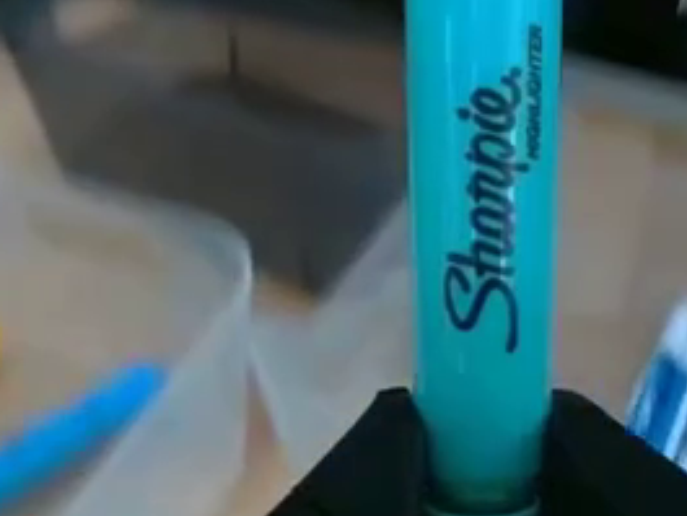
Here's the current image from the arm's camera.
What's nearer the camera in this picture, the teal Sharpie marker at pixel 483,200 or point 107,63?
the teal Sharpie marker at pixel 483,200
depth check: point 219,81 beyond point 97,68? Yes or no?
yes
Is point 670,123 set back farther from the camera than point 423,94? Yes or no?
yes
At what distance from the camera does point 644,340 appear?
approximately 0.321 metres
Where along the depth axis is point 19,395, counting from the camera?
approximately 0.311 metres
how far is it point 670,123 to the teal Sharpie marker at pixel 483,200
approximately 0.261 metres
